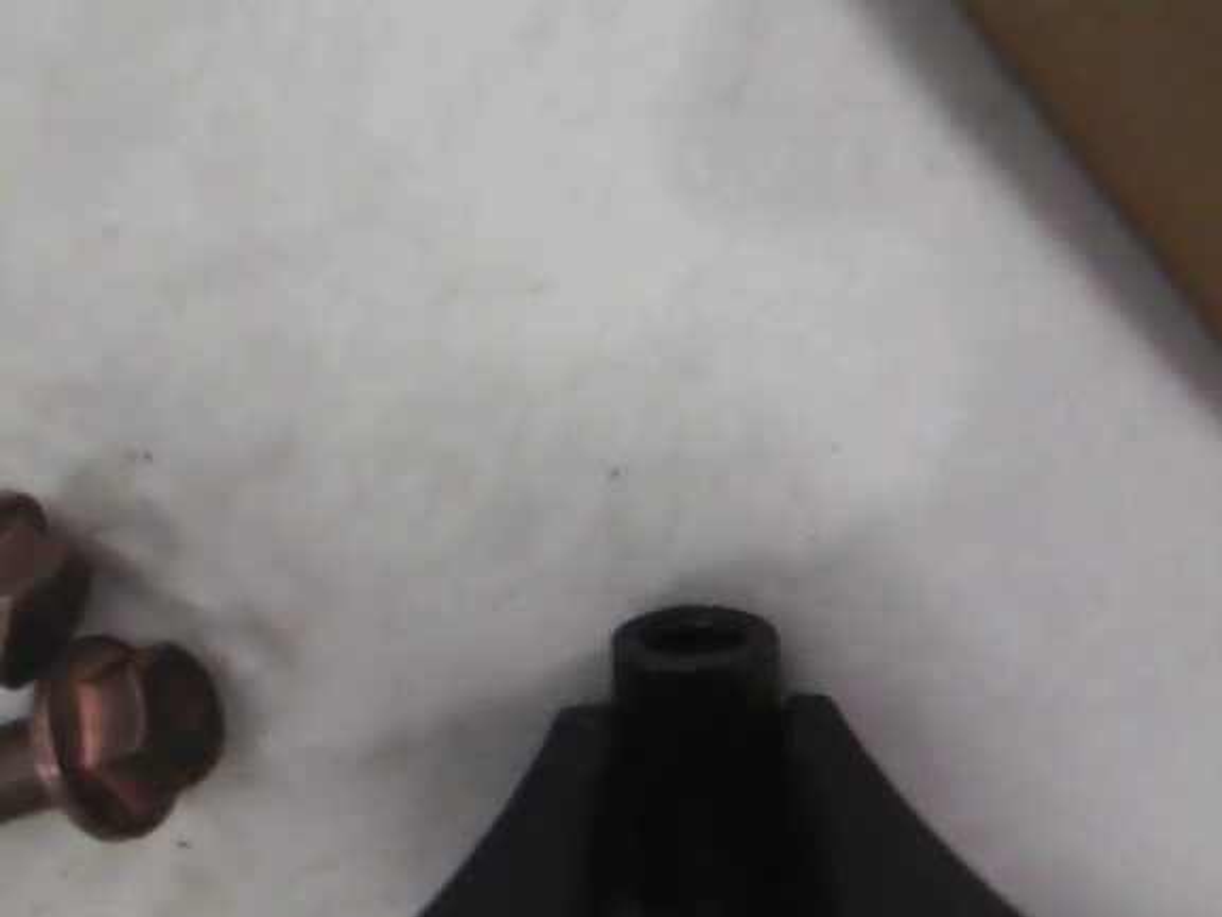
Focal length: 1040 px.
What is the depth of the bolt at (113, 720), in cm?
10.1
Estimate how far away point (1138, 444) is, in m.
0.123
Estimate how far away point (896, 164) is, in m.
0.112
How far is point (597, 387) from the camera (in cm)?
11.4
